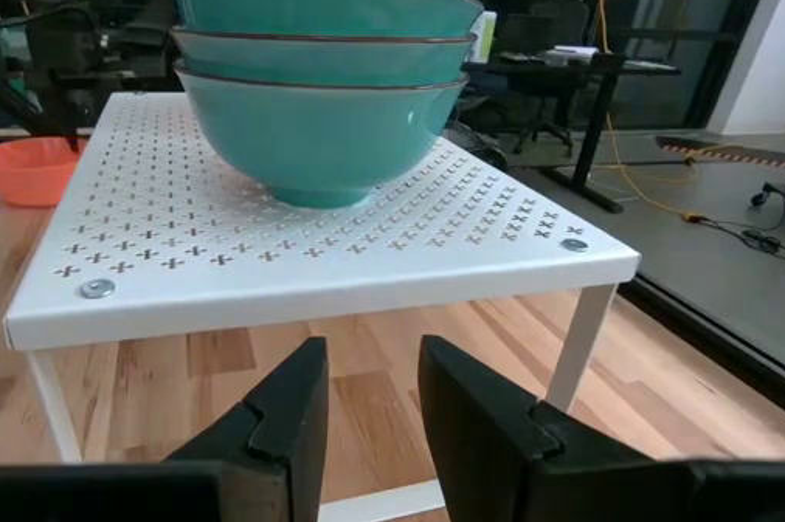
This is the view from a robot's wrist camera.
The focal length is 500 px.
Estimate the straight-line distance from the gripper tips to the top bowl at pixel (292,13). 11.0cm.
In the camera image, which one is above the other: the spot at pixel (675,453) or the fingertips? The fingertips.
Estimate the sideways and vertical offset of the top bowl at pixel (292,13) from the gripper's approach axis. 2.3cm left, then 7.7cm up.
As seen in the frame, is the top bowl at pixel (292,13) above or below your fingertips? Above.
